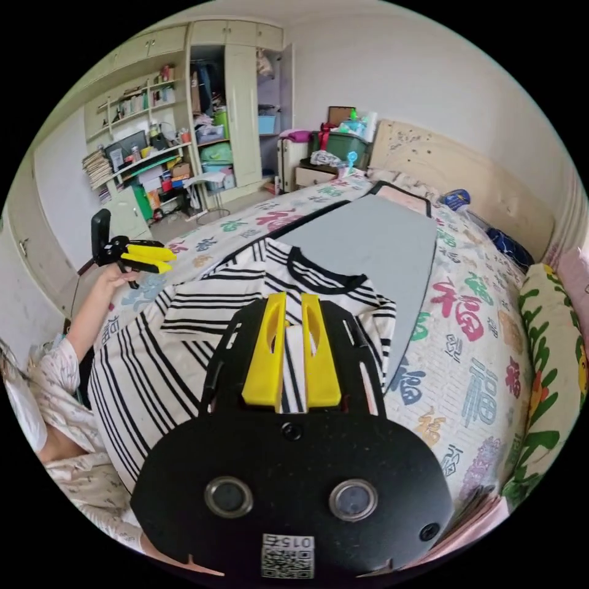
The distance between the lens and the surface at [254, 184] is 270.8 cm.
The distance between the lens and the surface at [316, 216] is 80.6 cm.
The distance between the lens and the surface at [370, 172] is 147.7 cm.
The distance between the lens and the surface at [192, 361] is 33.8 cm.
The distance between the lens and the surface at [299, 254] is 55.7 cm.
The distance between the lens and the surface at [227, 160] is 210.7 cm.
